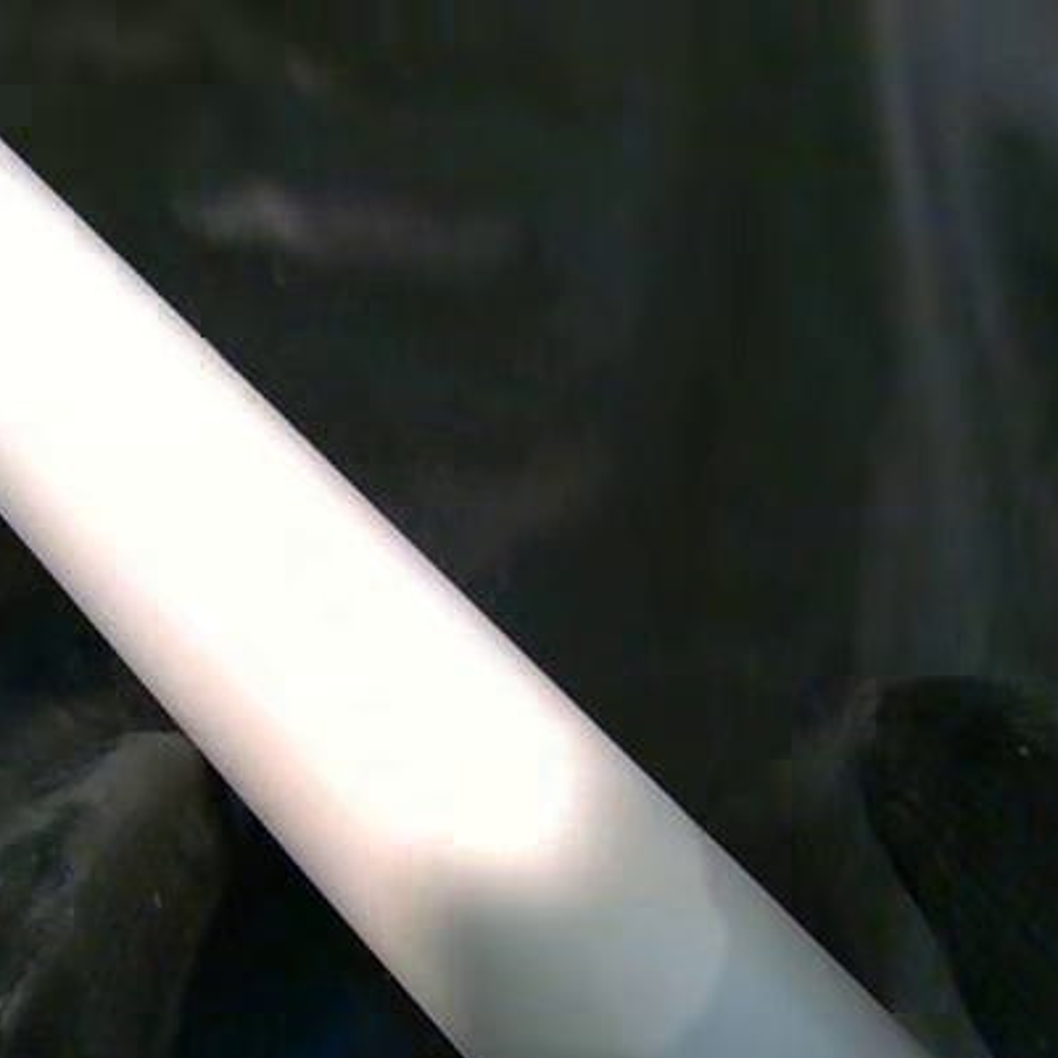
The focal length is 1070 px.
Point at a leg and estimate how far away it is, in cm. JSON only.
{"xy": [399, 769], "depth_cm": 8.9}
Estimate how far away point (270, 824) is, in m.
0.10
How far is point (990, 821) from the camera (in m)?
0.08
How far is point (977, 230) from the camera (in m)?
0.19
